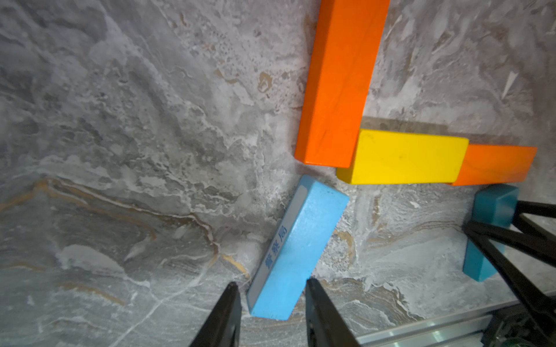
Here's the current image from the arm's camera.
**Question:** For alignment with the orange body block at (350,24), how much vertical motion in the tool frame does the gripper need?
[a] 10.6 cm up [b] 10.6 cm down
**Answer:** [a] 10.6 cm up

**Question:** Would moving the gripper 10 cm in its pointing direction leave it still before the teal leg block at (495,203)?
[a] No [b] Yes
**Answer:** [a] No

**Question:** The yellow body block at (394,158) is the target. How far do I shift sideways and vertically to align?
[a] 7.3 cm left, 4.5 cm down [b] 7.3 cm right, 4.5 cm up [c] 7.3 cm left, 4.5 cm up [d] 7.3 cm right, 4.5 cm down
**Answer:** [b] 7.3 cm right, 4.5 cm up

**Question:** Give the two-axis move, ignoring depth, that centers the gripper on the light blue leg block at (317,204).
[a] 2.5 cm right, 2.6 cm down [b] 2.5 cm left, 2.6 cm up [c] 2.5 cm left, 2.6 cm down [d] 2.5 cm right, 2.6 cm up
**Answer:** [d] 2.5 cm right, 2.6 cm up

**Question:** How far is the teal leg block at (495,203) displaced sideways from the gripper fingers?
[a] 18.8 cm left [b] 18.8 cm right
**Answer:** [b] 18.8 cm right

